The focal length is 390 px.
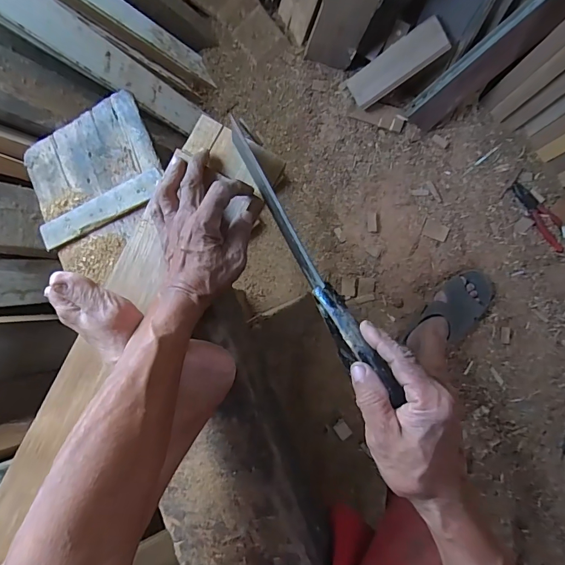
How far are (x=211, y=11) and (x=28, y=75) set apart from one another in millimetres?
507

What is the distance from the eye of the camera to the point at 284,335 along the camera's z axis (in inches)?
27.57

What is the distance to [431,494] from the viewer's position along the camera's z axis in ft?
1.008

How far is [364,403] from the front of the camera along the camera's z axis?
328 mm

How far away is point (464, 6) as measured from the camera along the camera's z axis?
81.6 centimetres

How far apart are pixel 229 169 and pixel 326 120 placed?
64.7cm

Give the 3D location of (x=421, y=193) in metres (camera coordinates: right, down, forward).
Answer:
(0.359, -0.230, 1.017)

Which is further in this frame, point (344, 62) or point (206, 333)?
point (344, 62)

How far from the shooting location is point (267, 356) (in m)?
0.595

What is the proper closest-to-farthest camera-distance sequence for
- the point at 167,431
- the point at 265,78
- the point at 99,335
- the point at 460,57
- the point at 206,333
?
1. the point at 167,431
2. the point at 99,335
3. the point at 206,333
4. the point at 460,57
5. the point at 265,78

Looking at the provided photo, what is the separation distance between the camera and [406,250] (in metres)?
1.020

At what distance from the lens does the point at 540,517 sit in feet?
3.305

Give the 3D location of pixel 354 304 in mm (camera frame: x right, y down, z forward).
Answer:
(196, 59, 1069)

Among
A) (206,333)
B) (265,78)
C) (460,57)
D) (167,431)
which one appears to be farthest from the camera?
(265,78)

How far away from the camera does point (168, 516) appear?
0.508m

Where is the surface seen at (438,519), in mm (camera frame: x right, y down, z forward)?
(123, 187, 310)

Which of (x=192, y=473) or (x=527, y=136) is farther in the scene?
(x=527, y=136)

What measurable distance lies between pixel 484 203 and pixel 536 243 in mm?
156

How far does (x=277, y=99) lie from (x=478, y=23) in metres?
0.466

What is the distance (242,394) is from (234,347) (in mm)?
58

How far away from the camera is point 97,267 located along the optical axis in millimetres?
518

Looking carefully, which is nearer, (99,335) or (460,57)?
(99,335)

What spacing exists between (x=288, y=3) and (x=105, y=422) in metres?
1.059
